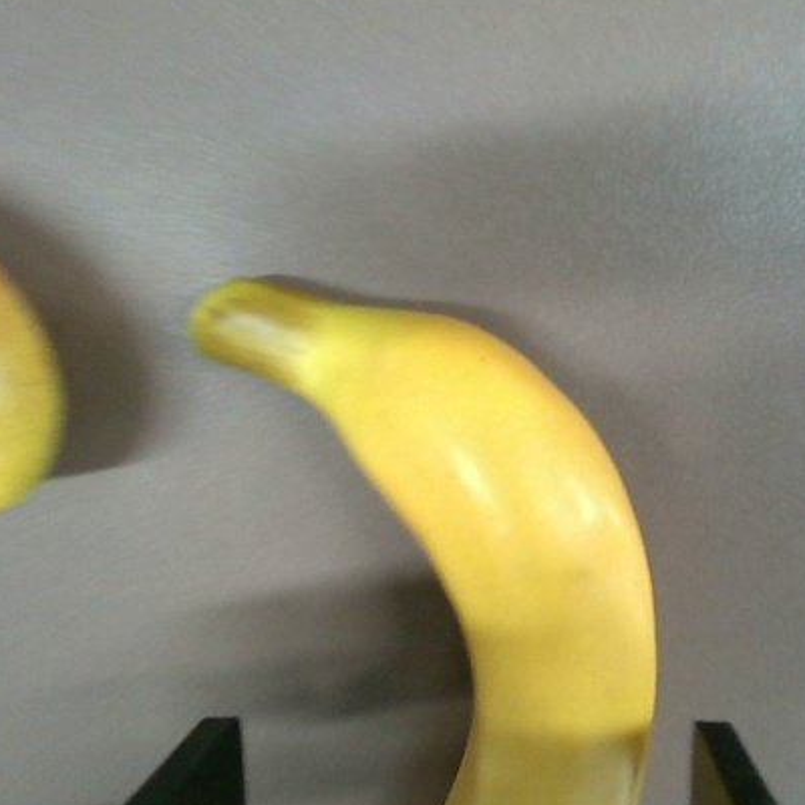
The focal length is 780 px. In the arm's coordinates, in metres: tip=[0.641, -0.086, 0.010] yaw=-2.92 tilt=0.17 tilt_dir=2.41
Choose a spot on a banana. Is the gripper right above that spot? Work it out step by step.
Banana: at (530, 584)
Where the gripper would land: (466, 764)
Error right in the image ~ 0.012 m
Error up in the image ~ 0.048 m
Image right, in the arm's axes = (cos(yaw), sin(yaw)) = (cos(-2.92), sin(-2.92)) = (-0.976, -0.220)
Image up, in the arm's axes = (-sin(yaw), cos(yaw)) = (0.220, -0.976)
Move = error right * image right + error up * image up = 0.012 * (-0.976, -0.220) + 0.048 * (0.220, -0.976) = (-0.001, -0.049) m
Target = tip + move = (0.641, -0.086) + (-0.001, -0.049) = (0.640, -0.135) m
Length of the move = sqrt((-0.001)**2 + (-0.049)**2) = 0.049 m
Lined up (within 0.02 m)? 0.049 >= 0.02, so no
